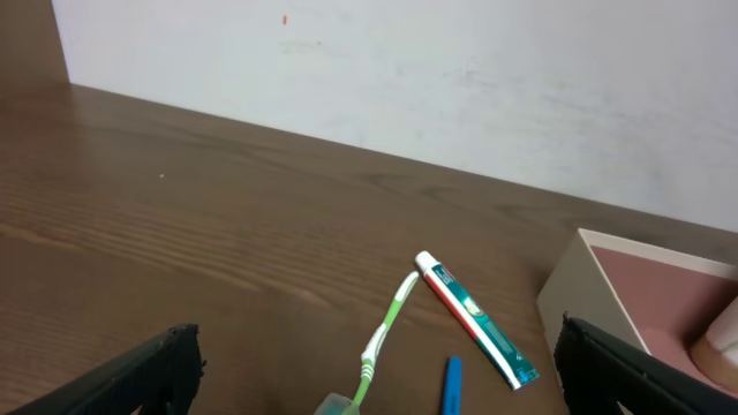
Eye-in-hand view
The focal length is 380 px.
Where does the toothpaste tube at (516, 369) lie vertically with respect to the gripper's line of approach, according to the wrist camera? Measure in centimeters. 16.8 centimetres down
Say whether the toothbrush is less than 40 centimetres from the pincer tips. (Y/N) Y
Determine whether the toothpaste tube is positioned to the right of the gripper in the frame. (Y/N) Y
